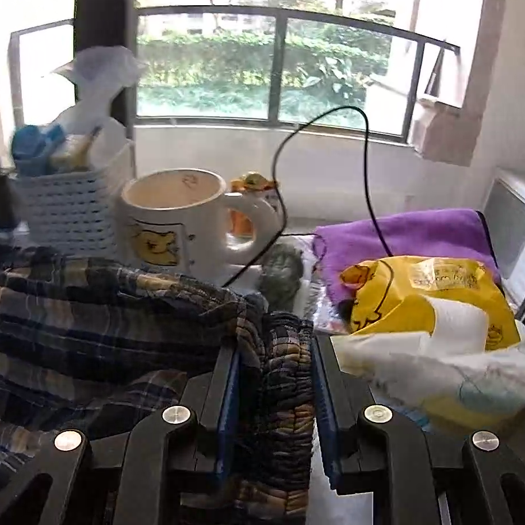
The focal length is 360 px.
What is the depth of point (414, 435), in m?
0.067
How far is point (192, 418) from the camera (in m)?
0.073
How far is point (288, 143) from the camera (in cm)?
176.6
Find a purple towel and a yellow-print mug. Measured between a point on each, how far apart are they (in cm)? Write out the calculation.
Purple towel: pixel (437, 233), depth ~ 35.9 cm
Yellow-print mug: pixel (175, 215), depth ~ 28.2 cm
Offset in the image plane ~ 25.9 cm
Depth offset = 35.9 - 28.2 = 7.7 cm
Distance = sqrt(offset in the image plane**2 + depth offset**2) = sqrt(25.9**2 + 7.7**2) = 27.0 cm
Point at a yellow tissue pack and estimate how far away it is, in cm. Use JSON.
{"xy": [393, 288], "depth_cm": 23.2}
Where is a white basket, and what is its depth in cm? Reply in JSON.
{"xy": [70, 210], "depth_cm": 26.7}
